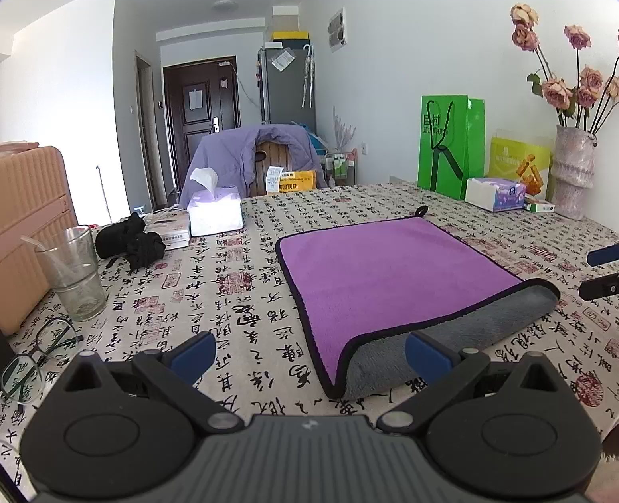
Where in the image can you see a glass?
(74, 274)

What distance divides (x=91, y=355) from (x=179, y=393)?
3.9cm

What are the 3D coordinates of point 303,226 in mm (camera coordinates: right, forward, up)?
(-12, 558, 46)

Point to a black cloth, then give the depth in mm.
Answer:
(133, 245), 429 mm

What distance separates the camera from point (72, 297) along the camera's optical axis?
0.285 metres

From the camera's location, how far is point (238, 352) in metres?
0.260

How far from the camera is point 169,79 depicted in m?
3.884

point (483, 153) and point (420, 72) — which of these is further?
point (420, 72)

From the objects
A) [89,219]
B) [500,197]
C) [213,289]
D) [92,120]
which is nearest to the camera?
[213,289]

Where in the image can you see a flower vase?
(572,170)

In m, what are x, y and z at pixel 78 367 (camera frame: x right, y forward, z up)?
(-0.073, 0.067, -0.036)

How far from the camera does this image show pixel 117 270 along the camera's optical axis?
43.0 cm

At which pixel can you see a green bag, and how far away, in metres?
(451,146), 0.681 metres

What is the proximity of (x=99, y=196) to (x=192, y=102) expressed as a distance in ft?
8.645

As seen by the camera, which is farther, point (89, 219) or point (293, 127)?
point (89, 219)

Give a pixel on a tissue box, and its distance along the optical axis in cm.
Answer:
[215,212], 53.2 cm

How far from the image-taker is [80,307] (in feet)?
0.965

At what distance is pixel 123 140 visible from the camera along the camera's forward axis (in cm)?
237.5

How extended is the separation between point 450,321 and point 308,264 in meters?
0.212

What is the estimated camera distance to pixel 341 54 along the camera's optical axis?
208.0 centimetres

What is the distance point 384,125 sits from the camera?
173.7 cm

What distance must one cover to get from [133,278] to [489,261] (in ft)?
1.772

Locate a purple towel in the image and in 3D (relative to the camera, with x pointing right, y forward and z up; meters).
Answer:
[393, 274], at (0.107, 0.371, -0.029)
